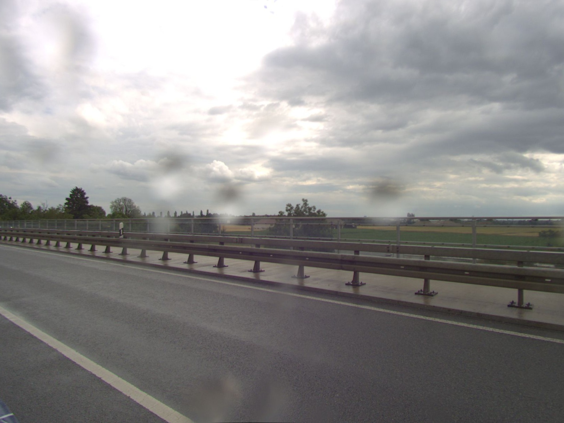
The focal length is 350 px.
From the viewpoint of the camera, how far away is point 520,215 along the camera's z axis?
8.26 m

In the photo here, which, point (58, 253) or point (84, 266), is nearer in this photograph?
point (84, 266)

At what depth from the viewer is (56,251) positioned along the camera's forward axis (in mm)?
14736

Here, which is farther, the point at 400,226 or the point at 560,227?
the point at 400,226

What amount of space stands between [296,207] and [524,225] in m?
38.8

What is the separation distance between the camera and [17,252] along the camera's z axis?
1564cm

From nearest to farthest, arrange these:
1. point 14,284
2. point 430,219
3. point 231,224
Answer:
point 14,284, point 430,219, point 231,224

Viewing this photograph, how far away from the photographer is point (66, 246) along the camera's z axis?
15958 mm

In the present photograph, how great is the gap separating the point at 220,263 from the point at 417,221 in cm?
536

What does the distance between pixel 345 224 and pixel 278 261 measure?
11.8 ft

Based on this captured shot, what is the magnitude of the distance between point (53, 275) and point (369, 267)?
7778mm

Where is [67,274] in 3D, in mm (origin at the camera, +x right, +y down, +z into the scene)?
(-5730, 1628, 9016)

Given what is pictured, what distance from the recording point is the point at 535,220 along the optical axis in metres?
8.16

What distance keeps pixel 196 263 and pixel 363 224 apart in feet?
16.6

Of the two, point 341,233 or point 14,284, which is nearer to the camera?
point 14,284

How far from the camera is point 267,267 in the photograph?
950 cm

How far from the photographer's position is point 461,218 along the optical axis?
8.99 meters

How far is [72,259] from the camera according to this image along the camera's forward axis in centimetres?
1217

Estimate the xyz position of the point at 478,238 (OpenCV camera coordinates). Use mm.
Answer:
(4645, 612, 8726)

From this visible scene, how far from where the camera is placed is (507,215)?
8514 millimetres

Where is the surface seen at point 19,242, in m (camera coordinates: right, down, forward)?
(-16.54, 1.91, 21.01)

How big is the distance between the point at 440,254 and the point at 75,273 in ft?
28.9

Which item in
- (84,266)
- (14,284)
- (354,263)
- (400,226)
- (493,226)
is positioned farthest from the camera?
(84,266)
